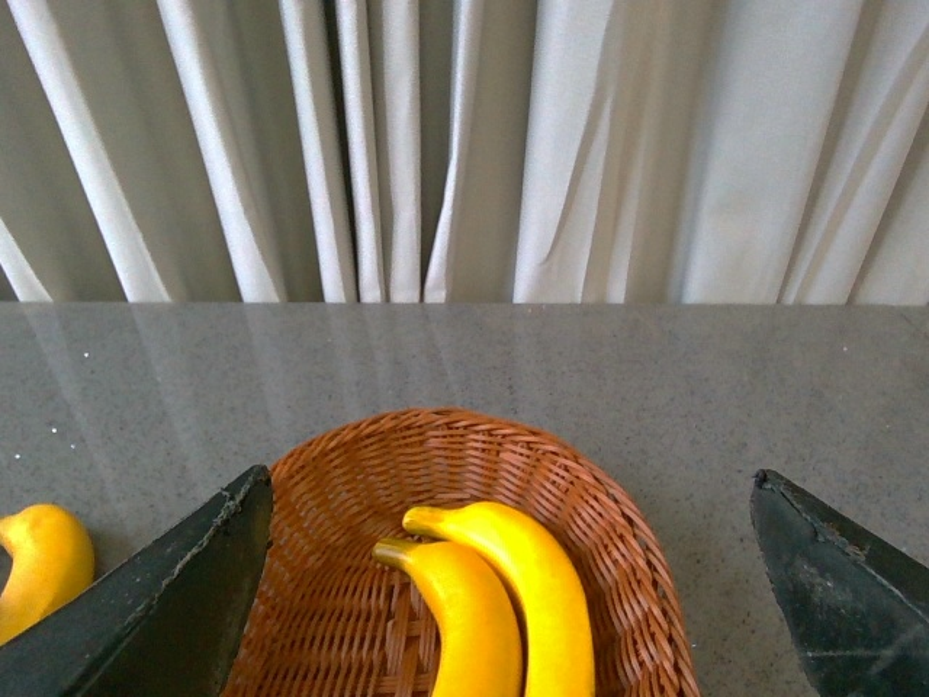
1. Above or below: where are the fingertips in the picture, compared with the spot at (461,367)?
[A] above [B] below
[B]
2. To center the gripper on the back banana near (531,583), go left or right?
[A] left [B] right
[B]
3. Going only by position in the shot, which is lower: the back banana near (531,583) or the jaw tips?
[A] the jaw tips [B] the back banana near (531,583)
[B]
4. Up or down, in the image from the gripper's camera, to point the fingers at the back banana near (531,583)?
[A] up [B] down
[B]
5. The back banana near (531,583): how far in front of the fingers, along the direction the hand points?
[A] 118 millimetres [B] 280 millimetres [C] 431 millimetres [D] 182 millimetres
[A]
